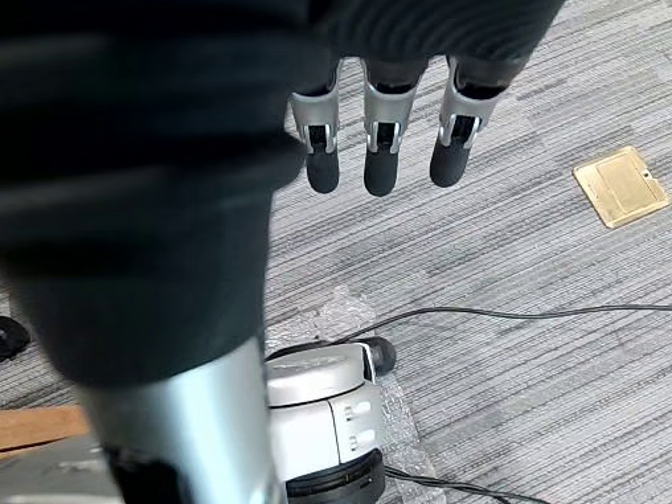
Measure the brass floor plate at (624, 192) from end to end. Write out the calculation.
Actual span ≈ 12.0 cm
Edge pixels: (608, 156), (635, 218)
Apparent span = √((635 - 608)² + (218 - 156)²) = 68 px
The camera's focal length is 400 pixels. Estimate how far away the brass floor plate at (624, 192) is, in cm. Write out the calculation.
Distance = focal length · actual span / apparent span = 400 · 12.0 / 68 = 70.6 cm
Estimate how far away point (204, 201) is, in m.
0.089
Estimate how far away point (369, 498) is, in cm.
31.3
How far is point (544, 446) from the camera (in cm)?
61.1
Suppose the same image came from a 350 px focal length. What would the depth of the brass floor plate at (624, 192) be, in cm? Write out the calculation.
Distance = focal length · actual span / apparent span = 350 · 12.0 / 68 = 61.8 cm
